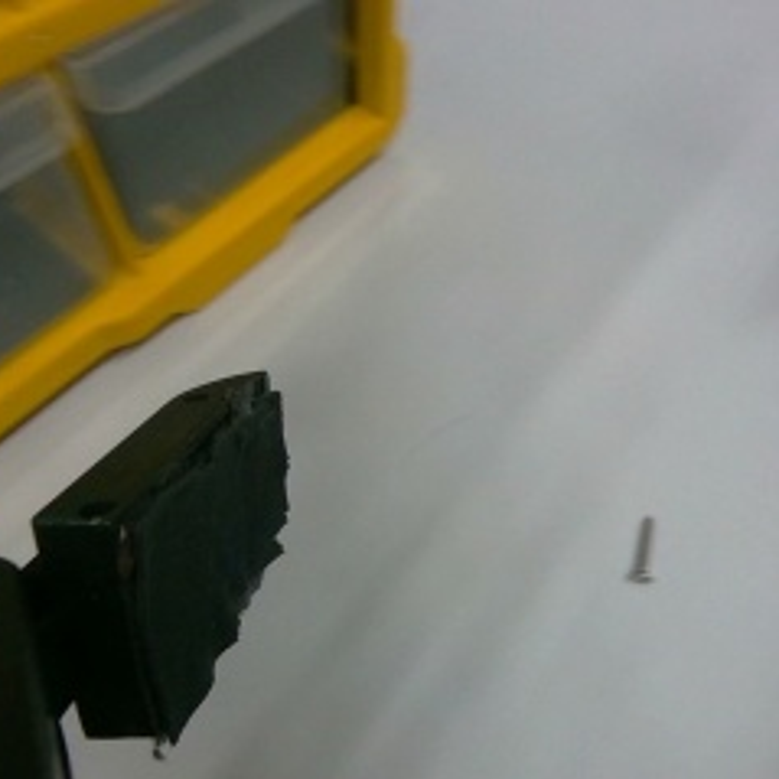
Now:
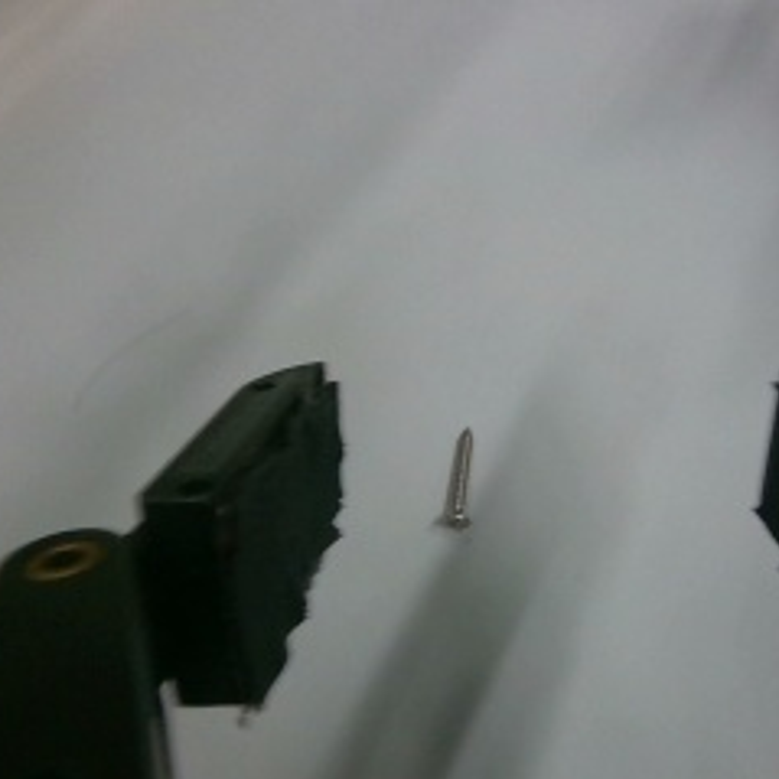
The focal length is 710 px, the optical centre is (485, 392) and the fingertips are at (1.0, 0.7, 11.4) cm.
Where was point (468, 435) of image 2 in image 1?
[650, 520]
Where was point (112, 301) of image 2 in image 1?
[420, 404]
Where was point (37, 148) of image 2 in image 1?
[373, 294]
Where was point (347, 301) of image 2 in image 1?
[570, 420]
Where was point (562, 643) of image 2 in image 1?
[714, 672]
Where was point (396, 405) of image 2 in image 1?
[601, 495]
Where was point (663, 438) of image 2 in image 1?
out of view
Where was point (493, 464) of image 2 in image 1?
[669, 543]
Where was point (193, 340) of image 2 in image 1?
[470, 436]
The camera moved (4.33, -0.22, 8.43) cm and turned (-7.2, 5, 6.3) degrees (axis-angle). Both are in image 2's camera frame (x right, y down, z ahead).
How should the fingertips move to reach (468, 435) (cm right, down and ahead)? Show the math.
In image 1: (650, 520)
Lens distortion: small
With the camera's turn undone = (650, 520) rotated by (7.2, -5, -6.3) degrees = (592, 413)
Shift in x = 592 - 468 = 124 px
Pixels from centre = 592 - 485 = 107 px
Depth = (focal length * move right - pixels from centre * move ahead) / shift = (710 * 4.33 - 107 * 8.43) / 124 = (3074.3 - 902.01) / 124 = 2172.29 / 124 = 17.5 cm
Right of the camera = (x - centre x) * depth / focal length = (468 - 485) * 17.5 / 710 = -0.4 cm
Down from the camera = (y - centre y) * depth / focal length = (435 - 392) * 17.5 / 710 = 1.1 cm
Offset = (right, down, depth) - fingertips = (-0.4, 1.1, 17.5) - (1.0, 0.7, 11.4) = (-1.4, 0.4, 6.1) cm
Between the fingers? no
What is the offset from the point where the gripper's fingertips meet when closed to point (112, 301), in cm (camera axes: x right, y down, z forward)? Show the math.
In image 1: (420, 404)
Lens distortion: small
With the camera's turn undone = (420, 404) rotated by (7.2, -5, -6.3) degrees = (353, 325)
Shift in x = 353 - 112 = 241 px
Pixels from centre = 353 - 485 = -132 px
Depth = (focal length * move right - pixels from centre * move ahead) / shift = (710 * 4.33 - (-132) * 8.43) / 241 = (3074.3 - (-1112.76)) / 241 = 4187.06 / 241 = 17.4 cm
Right of the camera = (x - centre x) * depth / focal length = (112 - 485) * 17.4 / 710 = -9.1 cm
Down from the camera = (y - centre y) * depth / focal length = (301 - 392) * 17.4 / 710 = -2.2 cm
Offset = (right, down, depth) - fingertips = (-9.1, -2.2, 17.4) - (1.0, 0.7, 11.4) = (-10.1, -2.9, 6.0) cm
Between the fingers? no
